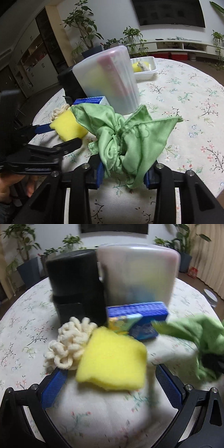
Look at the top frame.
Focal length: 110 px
| camera range to the round floral-cloth table located at 199,96 | 17.8 cm |
| camera proximity the translucent plastic tub located at 107,82 vs the white tray located at 147,72 | The translucent plastic tub |
| farther from viewpoint point 108,29 vs point 118,175 | Point 108,29 |
| est. distance the round floral-cloth table located at 199,96 to point 49,68 | 323.0 cm |
